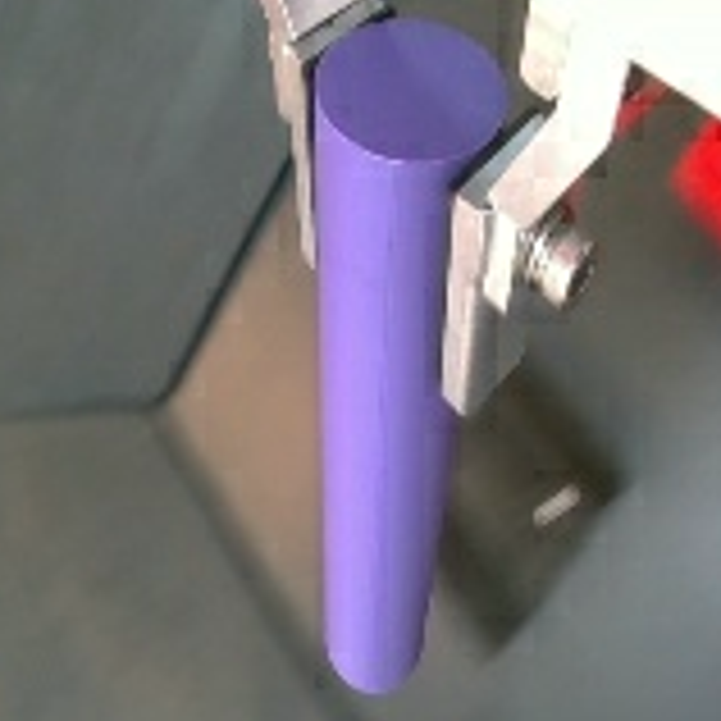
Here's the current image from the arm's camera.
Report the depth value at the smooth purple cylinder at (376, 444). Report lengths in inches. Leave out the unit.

5.9

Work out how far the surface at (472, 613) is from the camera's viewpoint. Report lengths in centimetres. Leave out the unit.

41.7

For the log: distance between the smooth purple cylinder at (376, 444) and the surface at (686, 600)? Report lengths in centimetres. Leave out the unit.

31.3

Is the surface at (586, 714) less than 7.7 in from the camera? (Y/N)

N.

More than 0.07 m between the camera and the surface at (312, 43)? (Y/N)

Y.

